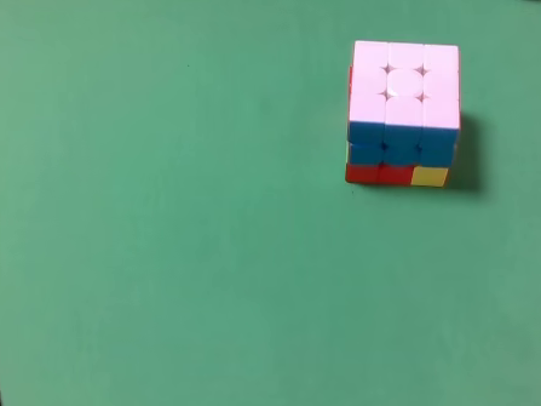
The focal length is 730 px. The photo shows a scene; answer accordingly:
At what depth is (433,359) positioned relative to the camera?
0.36m

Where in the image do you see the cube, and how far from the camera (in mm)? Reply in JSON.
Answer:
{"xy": [403, 115], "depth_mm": 370}

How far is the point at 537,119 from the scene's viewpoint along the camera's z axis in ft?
1.42

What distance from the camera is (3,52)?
0.47 metres

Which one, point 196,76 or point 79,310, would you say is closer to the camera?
point 79,310

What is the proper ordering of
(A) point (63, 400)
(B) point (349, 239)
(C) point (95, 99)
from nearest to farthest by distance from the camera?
(A) point (63, 400) < (B) point (349, 239) < (C) point (95, 99)

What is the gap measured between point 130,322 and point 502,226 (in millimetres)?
202

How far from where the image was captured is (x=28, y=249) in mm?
398

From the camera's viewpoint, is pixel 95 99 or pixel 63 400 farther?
pixel 95 99

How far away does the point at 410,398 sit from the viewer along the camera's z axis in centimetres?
35.0

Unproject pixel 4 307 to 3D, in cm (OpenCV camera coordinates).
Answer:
(-13.7, 5.3, 38.1)

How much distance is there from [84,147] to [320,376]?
0.19 m

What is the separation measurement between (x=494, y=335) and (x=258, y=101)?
0.19 m

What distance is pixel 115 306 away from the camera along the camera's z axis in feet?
1.25

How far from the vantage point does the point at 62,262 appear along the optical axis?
1.290 ft

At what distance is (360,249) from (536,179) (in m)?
0.11

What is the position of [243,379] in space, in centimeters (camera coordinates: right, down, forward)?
(-1.3, 8.5, 35.7)

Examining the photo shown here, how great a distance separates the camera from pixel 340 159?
42.2cm
